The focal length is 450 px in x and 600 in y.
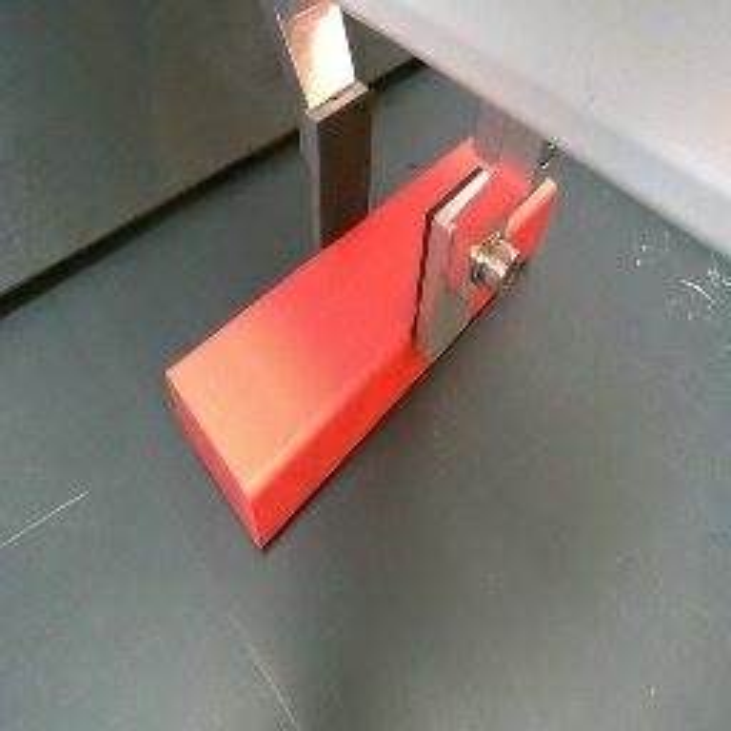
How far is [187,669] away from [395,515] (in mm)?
66

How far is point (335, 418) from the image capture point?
0.132 metres

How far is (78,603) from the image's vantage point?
12.1 centimetres

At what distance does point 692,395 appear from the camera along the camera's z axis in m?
0.168

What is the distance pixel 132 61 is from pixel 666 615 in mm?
238

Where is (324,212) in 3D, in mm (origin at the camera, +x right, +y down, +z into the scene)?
(-11, -41, 155)

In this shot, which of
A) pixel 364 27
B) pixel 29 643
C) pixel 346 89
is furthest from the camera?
pixel 364 27

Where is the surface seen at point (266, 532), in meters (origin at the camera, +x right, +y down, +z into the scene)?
(-0.026, 0.035, 0.128)

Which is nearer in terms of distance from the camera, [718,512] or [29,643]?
[29,643]

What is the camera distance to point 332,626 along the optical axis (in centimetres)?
12.2

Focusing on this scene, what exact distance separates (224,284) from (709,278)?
0.703ft

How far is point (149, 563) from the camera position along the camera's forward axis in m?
0.127

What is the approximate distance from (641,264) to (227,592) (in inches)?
7.91

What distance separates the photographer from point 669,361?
176mm

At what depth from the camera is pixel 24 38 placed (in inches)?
6.25

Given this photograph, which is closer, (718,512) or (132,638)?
(132,638)

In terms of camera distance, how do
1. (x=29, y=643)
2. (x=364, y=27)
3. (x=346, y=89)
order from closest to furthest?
(x=29, y=643)
(x=346, y=89)
(x=364, y=27)

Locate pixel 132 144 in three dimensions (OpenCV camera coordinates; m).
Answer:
(-0.091, -0.068, 0.180)

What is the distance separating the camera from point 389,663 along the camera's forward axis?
119 millimetres

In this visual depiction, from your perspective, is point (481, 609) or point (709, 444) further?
point (709, 444)

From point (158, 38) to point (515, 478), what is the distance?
19.0 cm

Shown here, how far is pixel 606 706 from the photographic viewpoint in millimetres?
117

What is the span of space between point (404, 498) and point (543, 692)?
2.13 inches
